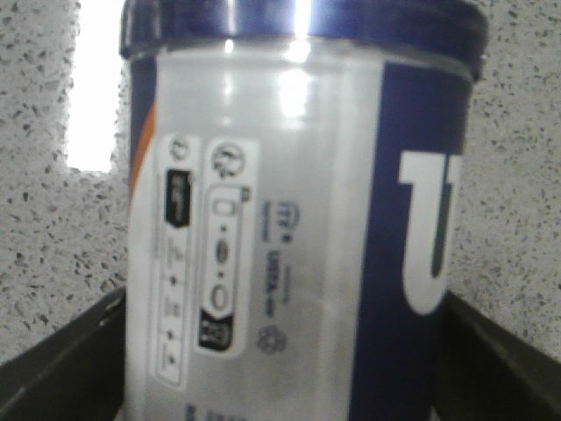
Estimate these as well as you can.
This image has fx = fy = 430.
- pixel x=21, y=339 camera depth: 5 in
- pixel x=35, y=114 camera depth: 5 in
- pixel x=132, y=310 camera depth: 3 in
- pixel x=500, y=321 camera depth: 7 in
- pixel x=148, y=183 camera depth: 3 in
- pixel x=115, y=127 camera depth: 5 in
